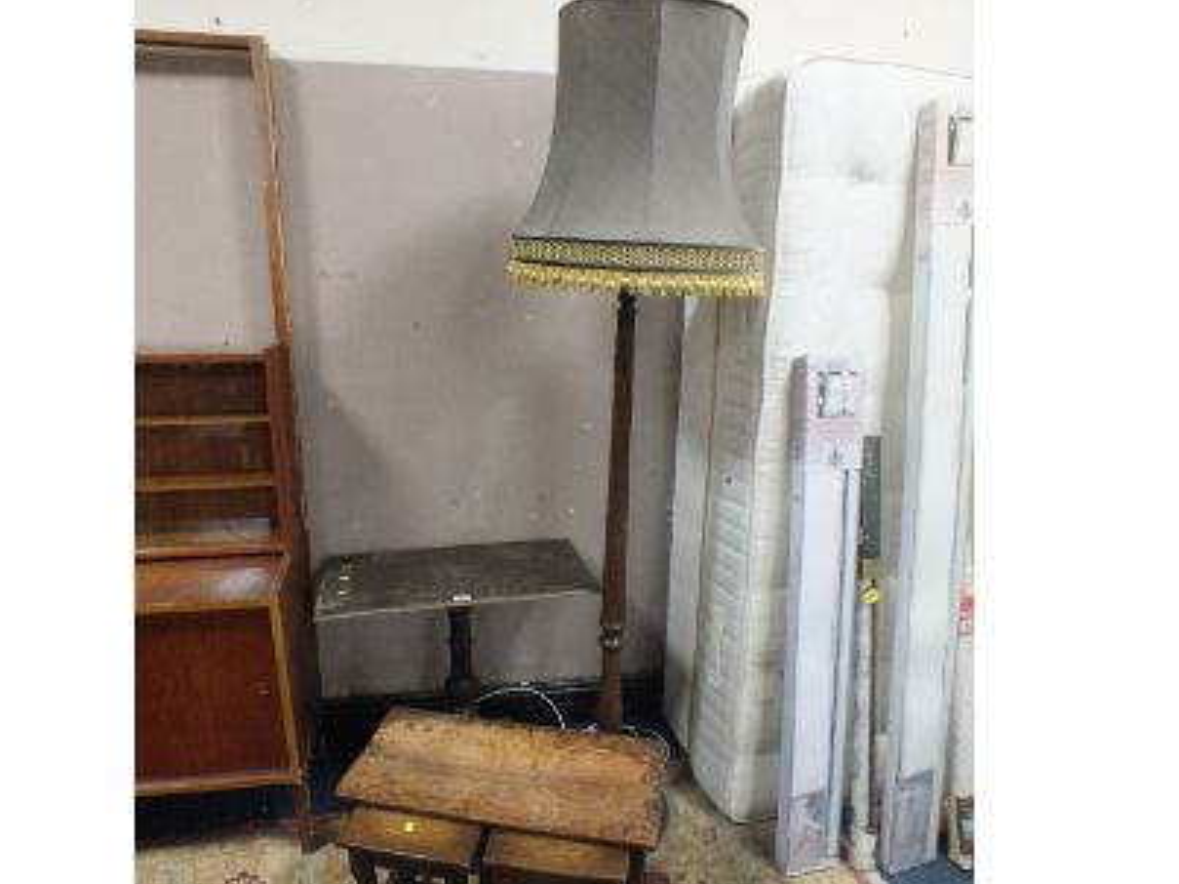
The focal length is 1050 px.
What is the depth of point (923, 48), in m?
2.620
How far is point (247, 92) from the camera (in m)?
2.326
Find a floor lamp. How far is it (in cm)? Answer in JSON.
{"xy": [639, 206], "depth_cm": 184.9}
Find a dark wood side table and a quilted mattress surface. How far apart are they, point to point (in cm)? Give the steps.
Dark wood side table: pixel (522, 788), depth ≈ 194.3 cm
Quilted mattress surface: pixel (744, 376), depth ≈ 231.6 cm
Difference in the image plane ≈ 93.9 cm
Depth difference = 231.6 − 194.3 = 37.3 cm
Total distance = √(difference in the image plane² + depth difference²) = √(93.9² + 37.3²) = 101.0 cm
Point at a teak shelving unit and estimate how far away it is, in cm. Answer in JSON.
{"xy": [223, 540], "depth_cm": 239.2}
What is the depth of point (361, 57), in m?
2.370
